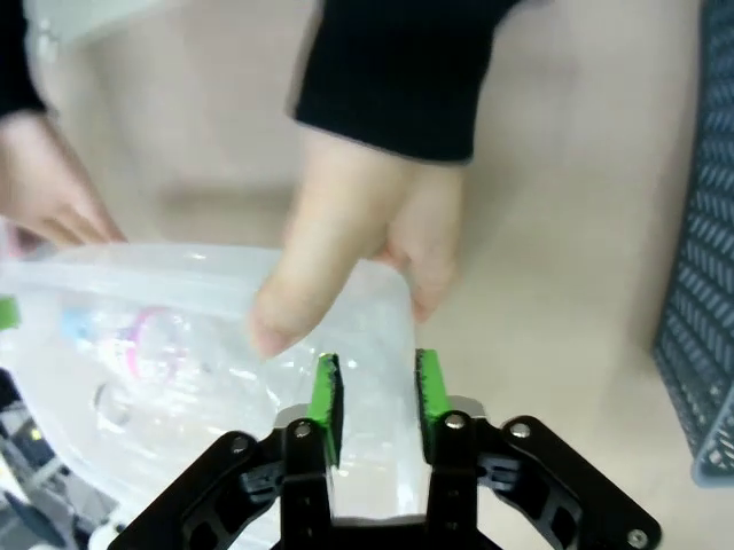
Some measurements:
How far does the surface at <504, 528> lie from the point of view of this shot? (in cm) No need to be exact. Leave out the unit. 36
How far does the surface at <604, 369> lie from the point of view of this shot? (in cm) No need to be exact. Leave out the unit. 28
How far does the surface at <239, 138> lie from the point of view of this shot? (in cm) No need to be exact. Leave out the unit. 29
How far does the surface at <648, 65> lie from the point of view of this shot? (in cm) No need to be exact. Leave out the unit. 20
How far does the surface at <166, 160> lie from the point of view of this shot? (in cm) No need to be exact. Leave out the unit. 31
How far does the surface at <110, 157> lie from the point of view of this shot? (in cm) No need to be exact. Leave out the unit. 32
